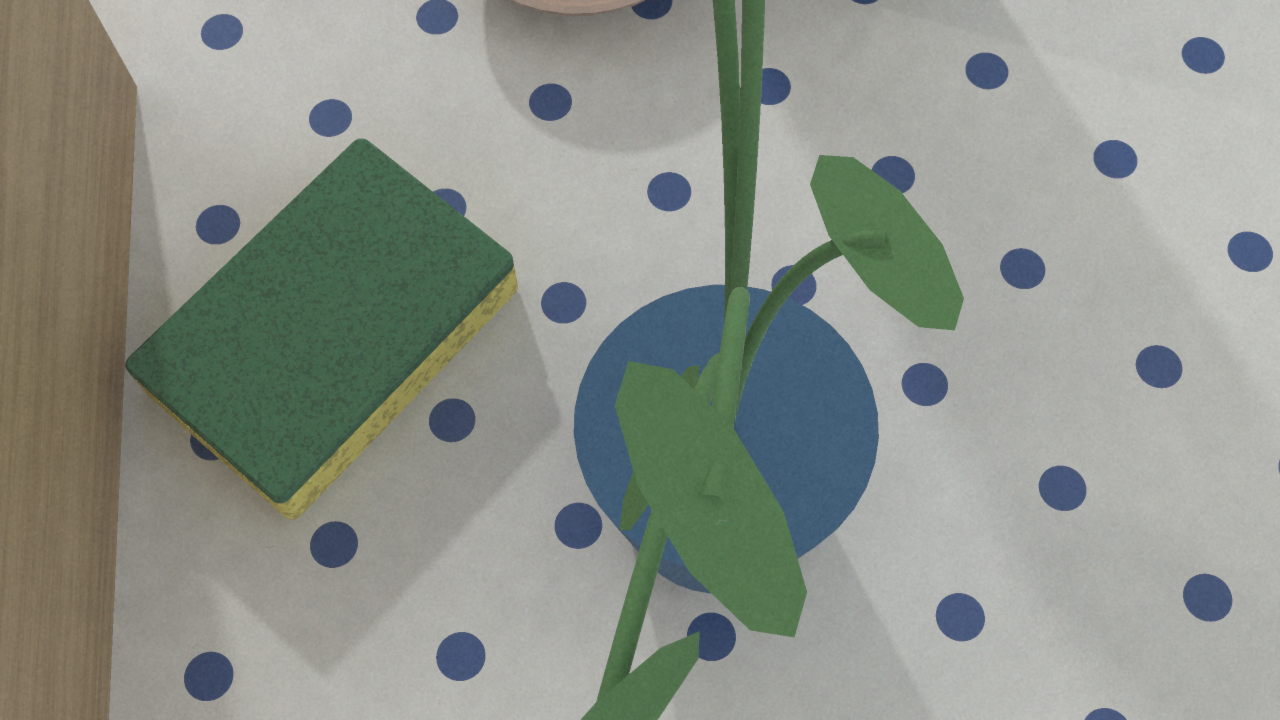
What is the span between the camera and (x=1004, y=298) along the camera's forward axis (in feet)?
1.81

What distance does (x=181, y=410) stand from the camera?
512mm

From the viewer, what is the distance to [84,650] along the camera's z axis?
0.48 metres

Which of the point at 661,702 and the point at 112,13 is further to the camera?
the point at 112,13

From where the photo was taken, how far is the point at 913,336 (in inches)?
21.49

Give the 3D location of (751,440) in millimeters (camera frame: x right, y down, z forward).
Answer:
(31, 22, 452)

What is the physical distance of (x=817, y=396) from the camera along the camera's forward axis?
1.499 ft

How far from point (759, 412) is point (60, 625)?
8.16 inches

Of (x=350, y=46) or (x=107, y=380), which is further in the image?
(x=350, y=46)

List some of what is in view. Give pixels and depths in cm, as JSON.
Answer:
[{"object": "sponge", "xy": [325, 326], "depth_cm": 52.2}]

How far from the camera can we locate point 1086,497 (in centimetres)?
52.5

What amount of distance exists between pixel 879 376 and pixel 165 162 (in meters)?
0.26

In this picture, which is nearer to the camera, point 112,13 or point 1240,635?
point 1240,635

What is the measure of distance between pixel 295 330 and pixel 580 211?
0.11 meters

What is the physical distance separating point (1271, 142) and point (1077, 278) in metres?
0.09

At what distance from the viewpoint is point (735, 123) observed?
31.6 cm

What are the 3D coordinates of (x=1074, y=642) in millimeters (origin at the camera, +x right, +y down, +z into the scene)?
(135, 88, 507)

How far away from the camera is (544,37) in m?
0.59
